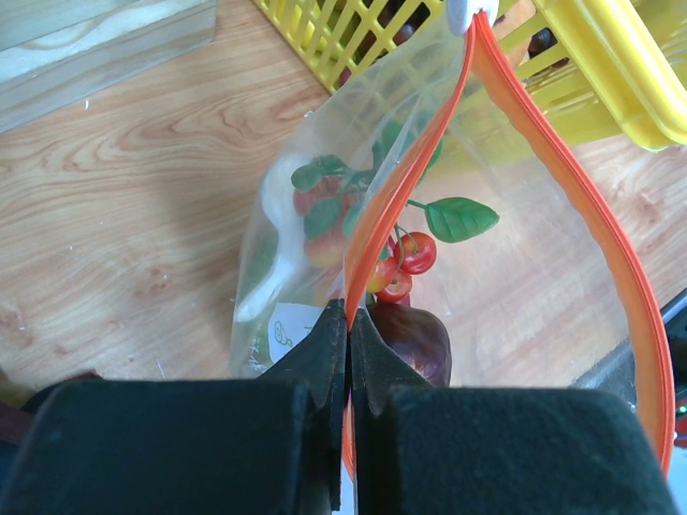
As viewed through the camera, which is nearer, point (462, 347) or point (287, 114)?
point (287, 114)

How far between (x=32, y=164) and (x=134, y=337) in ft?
0.448

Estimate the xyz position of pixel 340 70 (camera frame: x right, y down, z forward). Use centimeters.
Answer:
(-0.7, -14.7, 32.2)

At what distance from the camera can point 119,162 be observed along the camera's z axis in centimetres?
30.3

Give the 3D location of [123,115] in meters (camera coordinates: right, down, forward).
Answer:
(-0.167, -0.108, 0.307)

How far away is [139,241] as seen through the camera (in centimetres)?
30.3

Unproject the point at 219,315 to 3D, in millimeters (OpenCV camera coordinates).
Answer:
(-99, 42, 318)

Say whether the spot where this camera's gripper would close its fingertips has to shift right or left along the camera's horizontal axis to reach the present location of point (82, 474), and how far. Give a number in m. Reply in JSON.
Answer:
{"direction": "left", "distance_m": 0.019}

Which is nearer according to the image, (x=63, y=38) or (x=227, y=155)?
(x=63, y=38)

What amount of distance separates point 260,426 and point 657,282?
611 millimetres

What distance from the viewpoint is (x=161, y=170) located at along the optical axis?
0.313m

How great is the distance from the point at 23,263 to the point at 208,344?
13.3 centimetres

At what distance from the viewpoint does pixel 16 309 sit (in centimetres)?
27.2

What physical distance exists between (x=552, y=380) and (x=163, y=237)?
0.394 metres

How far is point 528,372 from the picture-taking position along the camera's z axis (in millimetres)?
420

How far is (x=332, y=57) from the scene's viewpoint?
319 mm

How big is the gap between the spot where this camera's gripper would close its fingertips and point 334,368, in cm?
6.1

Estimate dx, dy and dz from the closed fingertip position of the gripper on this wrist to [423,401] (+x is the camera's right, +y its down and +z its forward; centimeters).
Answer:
(0.7, -0.7, -11.6)

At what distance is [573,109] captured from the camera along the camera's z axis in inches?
7.72

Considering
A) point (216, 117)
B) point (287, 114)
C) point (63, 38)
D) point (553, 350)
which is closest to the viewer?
point (63, 38)

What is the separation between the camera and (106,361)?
0.944 ft

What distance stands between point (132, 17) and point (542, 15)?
246 mm

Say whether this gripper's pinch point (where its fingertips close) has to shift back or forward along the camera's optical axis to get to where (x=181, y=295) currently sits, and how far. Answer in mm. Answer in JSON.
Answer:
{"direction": "forward", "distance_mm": 160}

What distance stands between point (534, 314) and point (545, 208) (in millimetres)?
116

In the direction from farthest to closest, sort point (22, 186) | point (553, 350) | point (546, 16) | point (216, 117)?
point (553, 350)
point (216, 117)
point (22, 186)
point (546, 16)

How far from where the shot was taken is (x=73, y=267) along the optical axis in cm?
28.6

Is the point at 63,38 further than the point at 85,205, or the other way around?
the point at 85,205
